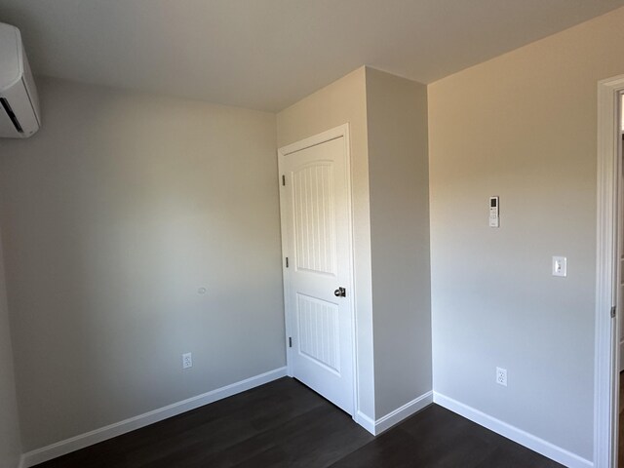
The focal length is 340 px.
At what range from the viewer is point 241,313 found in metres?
2.83

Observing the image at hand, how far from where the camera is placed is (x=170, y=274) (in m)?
2.49

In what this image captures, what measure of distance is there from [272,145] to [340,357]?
5.94 feet

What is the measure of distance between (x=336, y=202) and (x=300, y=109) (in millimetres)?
835

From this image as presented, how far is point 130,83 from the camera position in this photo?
2.21 meters

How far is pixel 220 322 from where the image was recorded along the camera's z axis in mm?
2725

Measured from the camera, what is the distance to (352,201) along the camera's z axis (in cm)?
227

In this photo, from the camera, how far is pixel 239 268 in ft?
9.21

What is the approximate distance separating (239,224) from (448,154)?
1654 millimetres

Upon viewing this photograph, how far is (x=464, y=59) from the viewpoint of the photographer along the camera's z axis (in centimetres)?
209

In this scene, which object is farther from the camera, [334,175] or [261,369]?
[261,369]

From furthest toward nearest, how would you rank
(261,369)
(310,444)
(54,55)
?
(261,369)
(310,444)
(54,55)

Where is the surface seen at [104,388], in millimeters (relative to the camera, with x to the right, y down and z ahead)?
(-1367, 1020, 2268)

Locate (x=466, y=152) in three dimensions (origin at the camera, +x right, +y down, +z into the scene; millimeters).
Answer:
(1019, -537, 2266)

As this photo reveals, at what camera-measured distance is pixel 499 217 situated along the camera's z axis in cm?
212

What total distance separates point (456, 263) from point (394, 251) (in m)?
0.47

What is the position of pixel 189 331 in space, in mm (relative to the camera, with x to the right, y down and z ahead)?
(-919, 728, 2580)

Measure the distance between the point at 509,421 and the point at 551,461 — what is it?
26 centimetres

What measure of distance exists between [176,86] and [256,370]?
7.51 feet

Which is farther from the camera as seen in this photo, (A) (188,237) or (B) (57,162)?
(A) (188,237)

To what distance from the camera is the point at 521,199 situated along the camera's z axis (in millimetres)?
2020

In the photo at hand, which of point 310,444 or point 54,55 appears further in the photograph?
point 310,444

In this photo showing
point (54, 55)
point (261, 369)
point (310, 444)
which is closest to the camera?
point (54, 55)
